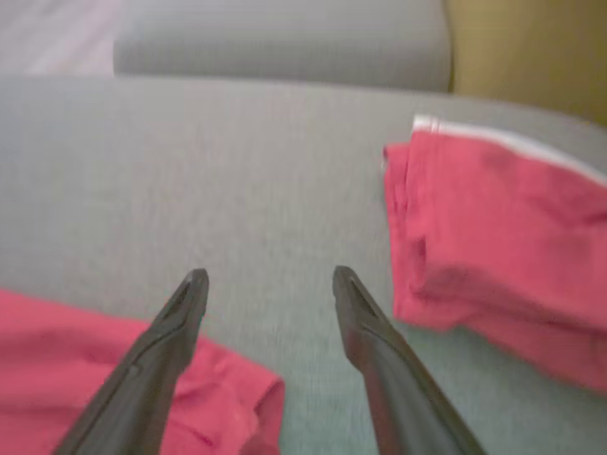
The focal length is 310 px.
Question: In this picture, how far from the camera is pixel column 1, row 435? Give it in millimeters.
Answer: 131

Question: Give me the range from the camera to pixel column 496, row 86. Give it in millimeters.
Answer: 443

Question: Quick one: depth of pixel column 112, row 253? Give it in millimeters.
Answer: 195

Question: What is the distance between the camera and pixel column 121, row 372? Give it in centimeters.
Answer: 6.1

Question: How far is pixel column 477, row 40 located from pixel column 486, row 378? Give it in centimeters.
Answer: 46.6

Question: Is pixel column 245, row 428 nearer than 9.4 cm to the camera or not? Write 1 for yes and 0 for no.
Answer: 0

